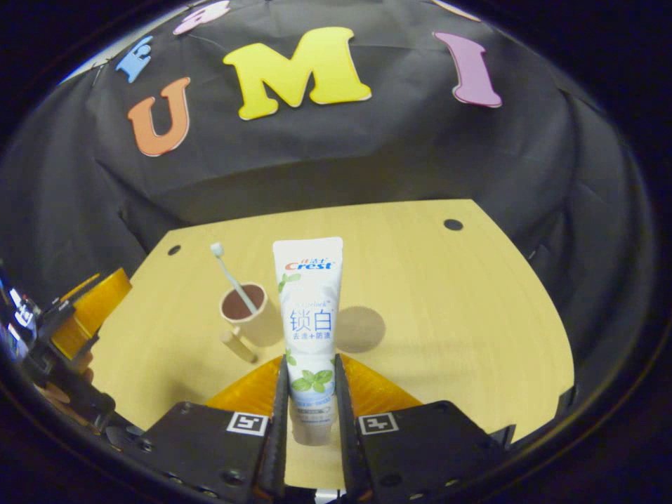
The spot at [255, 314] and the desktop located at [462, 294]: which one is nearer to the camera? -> the spot at [255, 314]
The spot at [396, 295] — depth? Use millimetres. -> approximately 397 millimetres
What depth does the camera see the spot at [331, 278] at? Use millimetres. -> approximately 122 millimetres
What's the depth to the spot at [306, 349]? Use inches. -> approximately 4.3 inches
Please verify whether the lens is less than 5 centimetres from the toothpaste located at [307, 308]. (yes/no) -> no
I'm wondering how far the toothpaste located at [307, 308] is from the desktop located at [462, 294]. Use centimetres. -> approximately 36.6 centimetres
